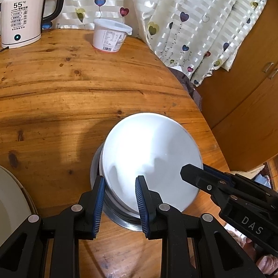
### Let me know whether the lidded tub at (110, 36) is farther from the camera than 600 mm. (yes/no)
No

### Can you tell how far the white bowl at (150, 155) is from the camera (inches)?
Roughly 7.0 in from the viewpoint.

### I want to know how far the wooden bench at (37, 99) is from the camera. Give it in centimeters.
I'd estimate 20.1 cm.

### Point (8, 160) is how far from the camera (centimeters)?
Somewhere near 13.4 cm.

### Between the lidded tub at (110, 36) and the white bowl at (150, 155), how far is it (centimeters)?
Best guess: 35.0 cm.

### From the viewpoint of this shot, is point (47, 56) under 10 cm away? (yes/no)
No

